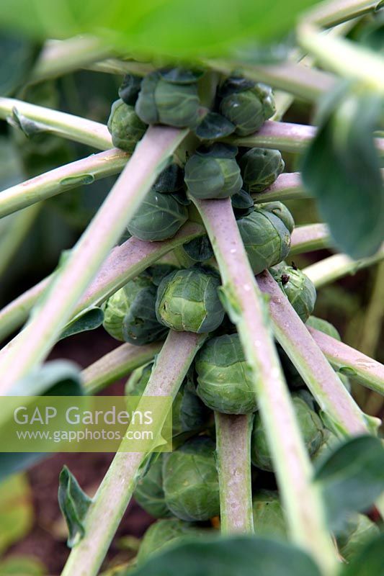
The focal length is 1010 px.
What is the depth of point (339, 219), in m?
0.345
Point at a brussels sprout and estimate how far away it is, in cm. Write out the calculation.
Pixel: (192, 480)
Endpoints: (192, 438), (192, 520)
Span in the image = 520 − 438 = 82 px
Physical span ≈ 4.1 cm
Distance = focal length × physical span / span in the image = 1010 × 4.1 / 82 = 50.5 cm
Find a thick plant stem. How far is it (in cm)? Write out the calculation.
Pixel: (311, 361)
Endpoints: (258, 275), (356, 433)
Span in the image = √((356 − 258)² + (433 − 275)²) = 186 px
Physical span ≈ 7.6 cm
Distance = focal length × physical span / span in the image = 1010 × 7.6 / 186 = 41.3 cm
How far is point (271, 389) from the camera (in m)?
0.342
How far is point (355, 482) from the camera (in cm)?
32.4
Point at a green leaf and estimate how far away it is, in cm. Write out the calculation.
Pixel: (73, 505)
Endpoints: (65, 466), (77, 542)
Span in the image = √((77 − 65)² + (542 − 466)²) = 77 px
Physical span ≈ 3.1 cm
Distance = focal length × physical span / span in the image = 1010 × 3.1 / 77 = 40.7 cm
